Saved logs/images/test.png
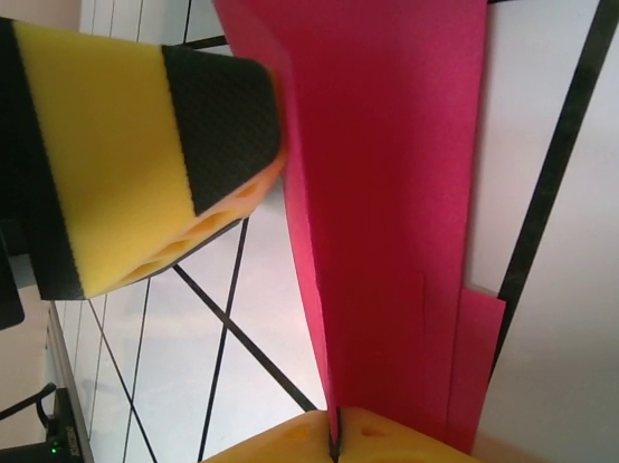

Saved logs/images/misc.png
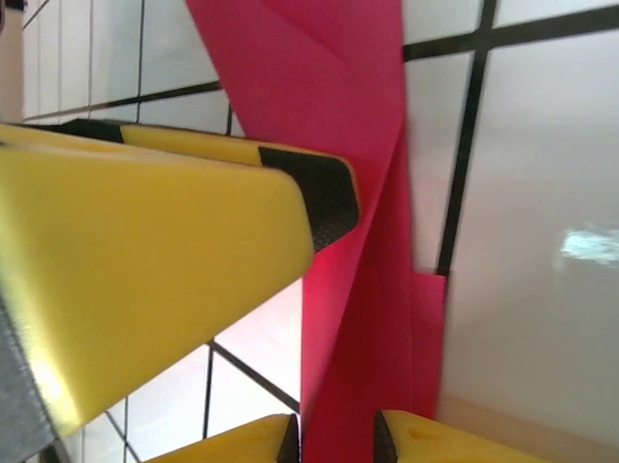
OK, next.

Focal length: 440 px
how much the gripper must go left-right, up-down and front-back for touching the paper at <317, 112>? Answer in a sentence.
Shift 0.005 meters to the left, 0.058 meters up and 0.056 meters forward.
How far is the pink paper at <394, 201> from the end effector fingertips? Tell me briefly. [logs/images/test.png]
Close to 0.051 meters.
